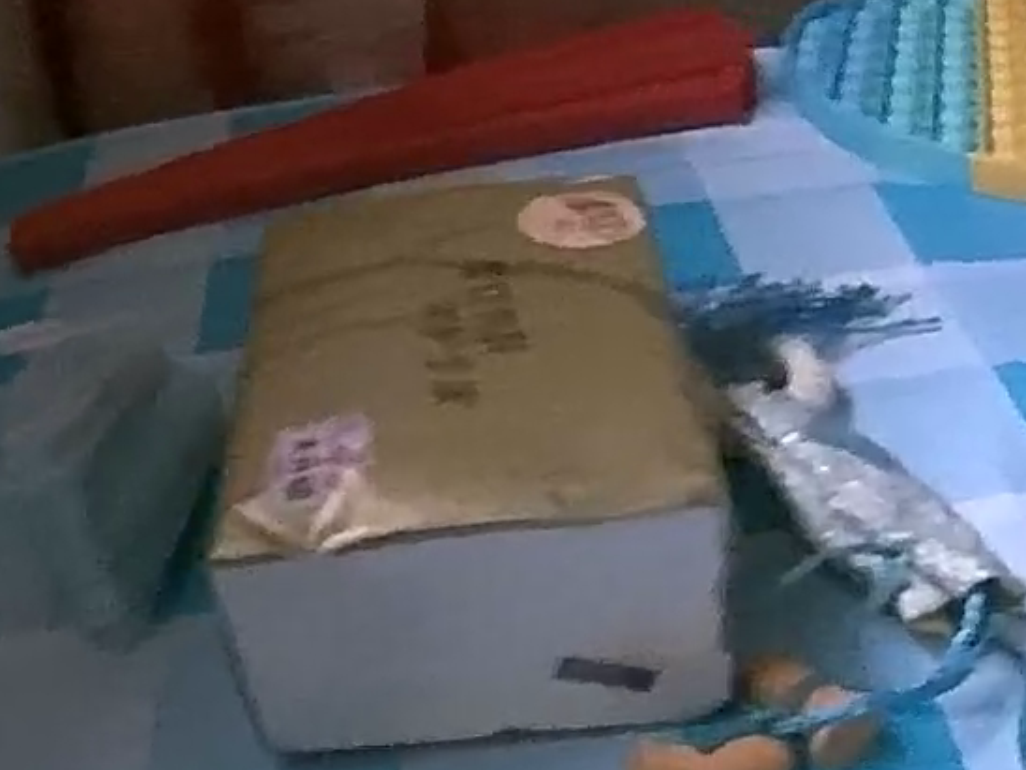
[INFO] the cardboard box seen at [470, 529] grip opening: 9.0cm.
